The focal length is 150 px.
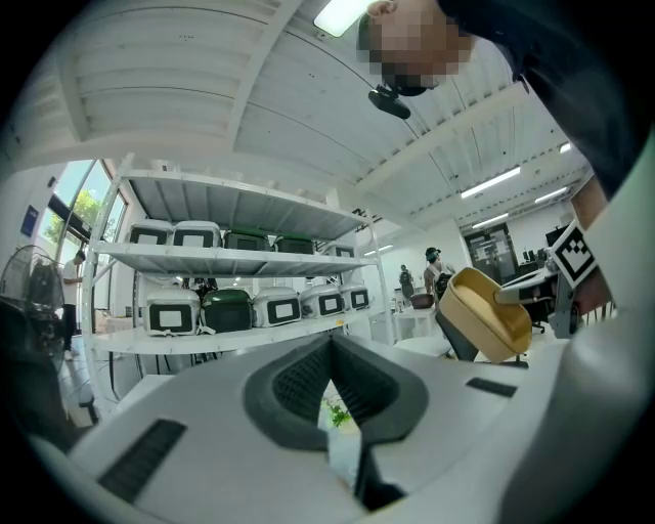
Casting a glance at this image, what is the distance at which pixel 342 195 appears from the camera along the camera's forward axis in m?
2.067

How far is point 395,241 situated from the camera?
4.815m

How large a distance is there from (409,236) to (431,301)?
297.4 cm

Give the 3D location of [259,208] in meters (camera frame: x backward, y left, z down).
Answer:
(-1.027, 0.489, -0.373)

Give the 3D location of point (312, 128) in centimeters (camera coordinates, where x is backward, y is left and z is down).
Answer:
(-134.2, 15.7, -140.0)

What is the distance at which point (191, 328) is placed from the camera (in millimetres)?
594

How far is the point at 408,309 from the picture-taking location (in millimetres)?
2288

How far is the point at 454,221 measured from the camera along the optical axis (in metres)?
3.528

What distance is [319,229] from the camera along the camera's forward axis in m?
1.540

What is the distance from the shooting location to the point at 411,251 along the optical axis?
4.381 meters

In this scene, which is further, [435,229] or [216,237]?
[435,229]

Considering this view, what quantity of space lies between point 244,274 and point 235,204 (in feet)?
1.854

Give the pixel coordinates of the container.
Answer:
(488, 313)

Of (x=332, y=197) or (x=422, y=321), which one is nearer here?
(x=332, y=197)

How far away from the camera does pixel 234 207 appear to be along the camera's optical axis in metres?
0.949

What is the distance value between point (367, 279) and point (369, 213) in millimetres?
4413

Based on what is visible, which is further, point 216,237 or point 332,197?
point 332,197

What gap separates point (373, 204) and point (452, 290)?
2.712 metres
